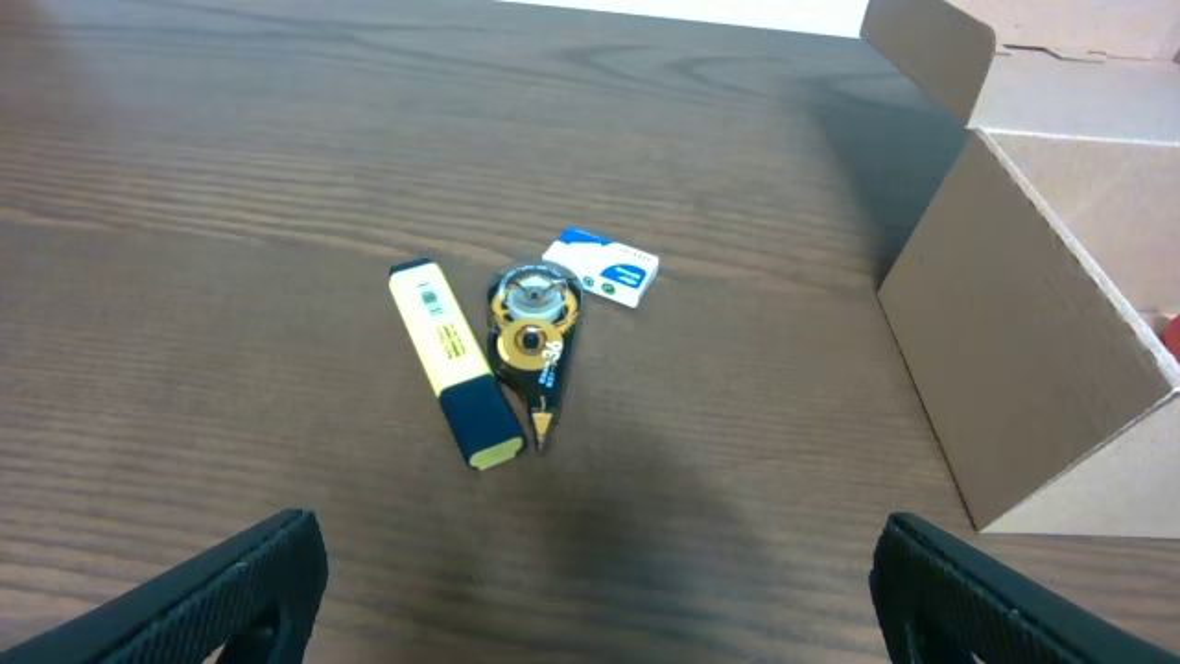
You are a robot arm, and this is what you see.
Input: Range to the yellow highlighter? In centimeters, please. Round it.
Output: 24 cm
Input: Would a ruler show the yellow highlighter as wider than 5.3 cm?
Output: no
